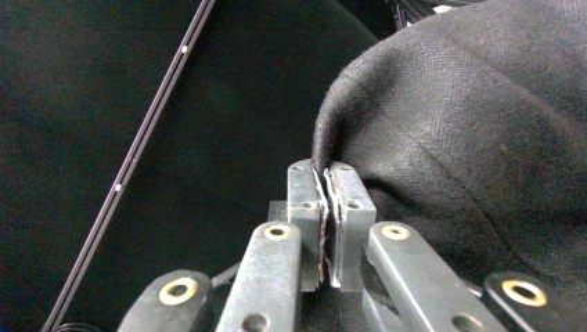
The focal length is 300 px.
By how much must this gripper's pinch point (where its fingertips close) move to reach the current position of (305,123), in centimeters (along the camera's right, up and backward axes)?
(4.7, 19.8, -126.6)

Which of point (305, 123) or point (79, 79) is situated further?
point (305, 123)

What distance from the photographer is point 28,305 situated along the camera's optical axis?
101.5cm

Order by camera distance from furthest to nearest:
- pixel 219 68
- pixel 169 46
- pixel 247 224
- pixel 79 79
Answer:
pixel 247 224 > pixel 219 68 > pixel 169 46 > pixel 79 79

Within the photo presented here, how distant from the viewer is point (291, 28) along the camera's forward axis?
1.284 meters

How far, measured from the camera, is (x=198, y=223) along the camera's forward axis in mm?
1235

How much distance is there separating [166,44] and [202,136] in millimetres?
351

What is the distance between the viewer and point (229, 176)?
1.261m

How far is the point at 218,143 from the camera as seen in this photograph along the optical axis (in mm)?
1220

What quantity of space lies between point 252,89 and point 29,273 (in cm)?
101.6

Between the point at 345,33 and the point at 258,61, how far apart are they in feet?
1.506

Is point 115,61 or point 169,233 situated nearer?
point 115,61

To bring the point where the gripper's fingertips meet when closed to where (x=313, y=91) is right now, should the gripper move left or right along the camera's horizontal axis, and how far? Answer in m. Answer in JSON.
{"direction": "right", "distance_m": 0.085}

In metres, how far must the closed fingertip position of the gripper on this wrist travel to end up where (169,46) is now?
1.150

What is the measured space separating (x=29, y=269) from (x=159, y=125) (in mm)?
640

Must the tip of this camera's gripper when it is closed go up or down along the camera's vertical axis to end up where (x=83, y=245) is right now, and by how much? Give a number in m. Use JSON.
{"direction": "down", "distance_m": 0.275}

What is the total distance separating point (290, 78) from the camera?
1316 mm

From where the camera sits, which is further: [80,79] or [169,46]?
[169,46]

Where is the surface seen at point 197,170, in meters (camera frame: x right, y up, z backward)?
(-0.382, -0.021, -1.201)

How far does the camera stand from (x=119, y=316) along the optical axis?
116.5cm

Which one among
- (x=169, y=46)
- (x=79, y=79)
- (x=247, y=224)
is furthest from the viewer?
(x=247, y=224)

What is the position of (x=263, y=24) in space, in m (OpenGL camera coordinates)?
(-0.120, 0.581, -1.231)

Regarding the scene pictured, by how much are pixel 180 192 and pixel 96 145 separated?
33.2 cm

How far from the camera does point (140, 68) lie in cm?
104.8

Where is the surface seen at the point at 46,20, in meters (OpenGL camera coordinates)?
(-0.761, 0.450, -0.923)

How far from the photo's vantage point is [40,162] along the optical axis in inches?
38.12

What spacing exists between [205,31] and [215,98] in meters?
0.253
